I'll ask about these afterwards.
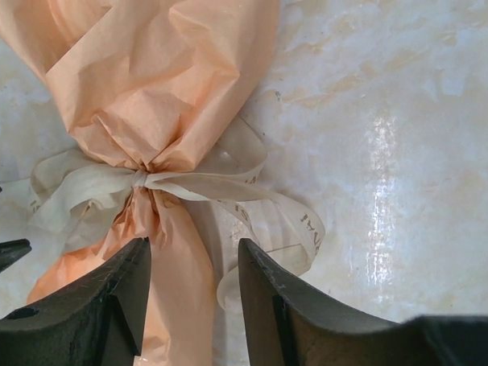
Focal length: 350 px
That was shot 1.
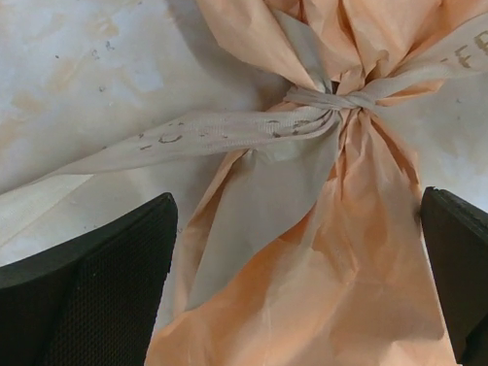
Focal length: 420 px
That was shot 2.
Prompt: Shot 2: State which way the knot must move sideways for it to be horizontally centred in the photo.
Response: Left

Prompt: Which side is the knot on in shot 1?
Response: Left

